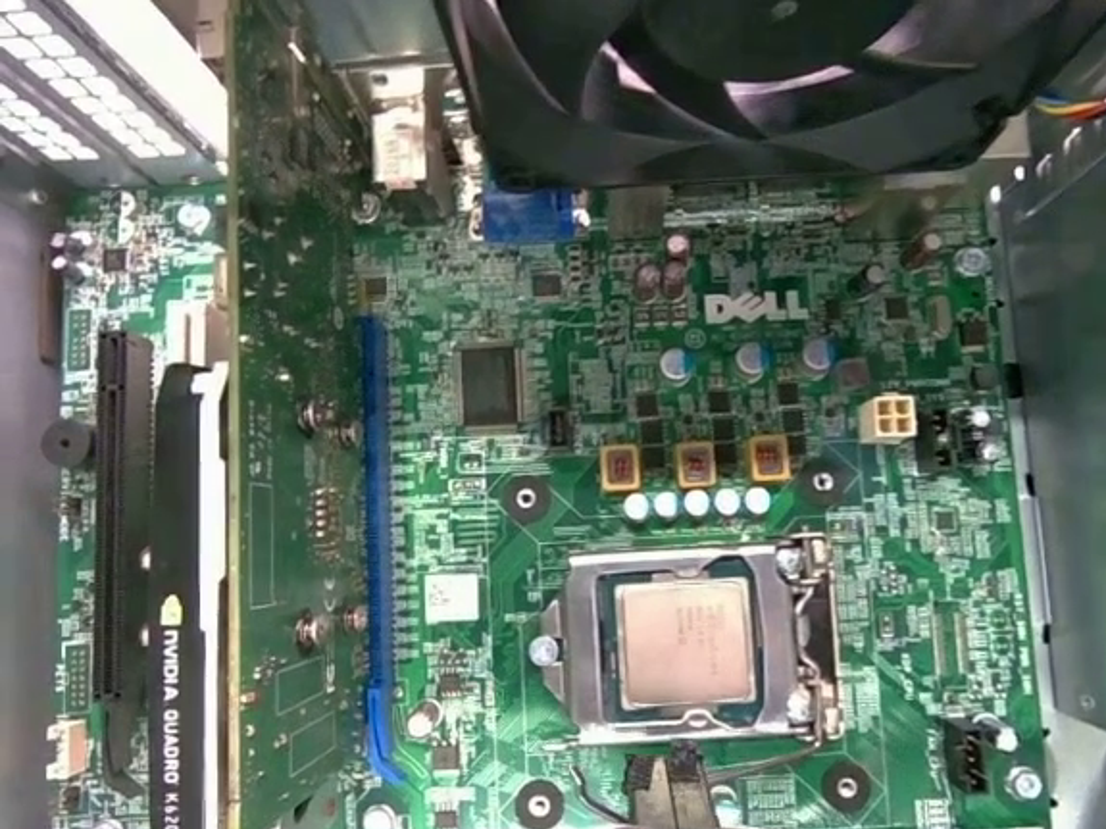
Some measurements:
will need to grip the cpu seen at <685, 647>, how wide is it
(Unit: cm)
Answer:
3.2 cm
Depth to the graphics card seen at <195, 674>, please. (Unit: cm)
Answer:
11.9 cm
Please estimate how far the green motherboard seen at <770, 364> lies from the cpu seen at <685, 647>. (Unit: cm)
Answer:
7.4 cm
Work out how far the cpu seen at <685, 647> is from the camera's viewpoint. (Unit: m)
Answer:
0.183 m
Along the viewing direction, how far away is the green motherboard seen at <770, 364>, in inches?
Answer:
7.7 in
